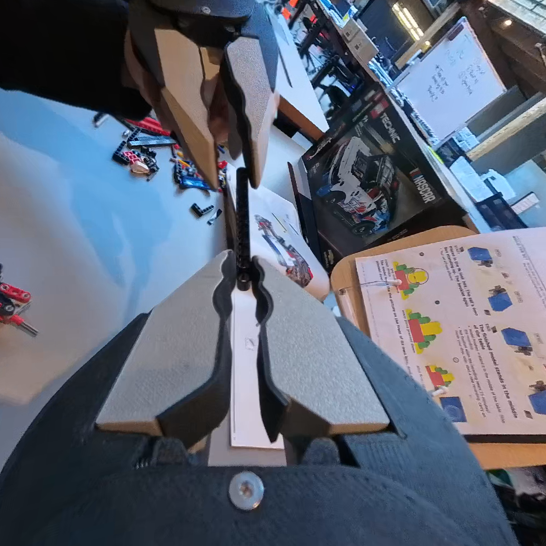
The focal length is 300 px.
the table @ (75, 224) z-depth (cm): 32.5
sensor-to-surface at (258, 311) distance (cm): 11.0
distant one of the surface at (230, 441), the surface at (20, 306): surface at (230, 441)
